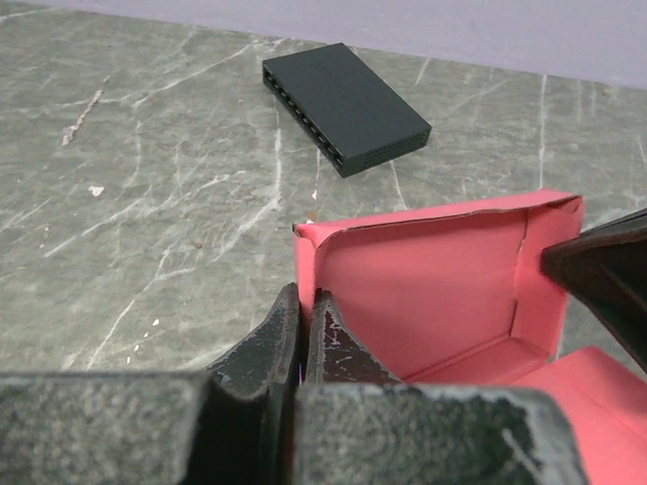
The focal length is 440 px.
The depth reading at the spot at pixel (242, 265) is 33.6 cm.
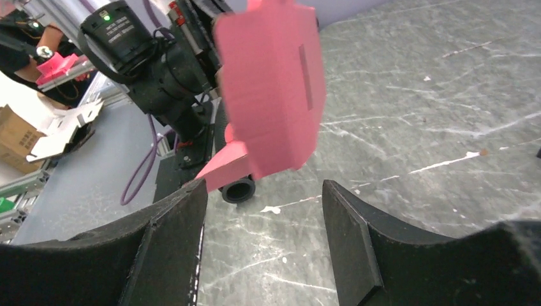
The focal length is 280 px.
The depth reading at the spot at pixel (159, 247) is 9.0 cm.
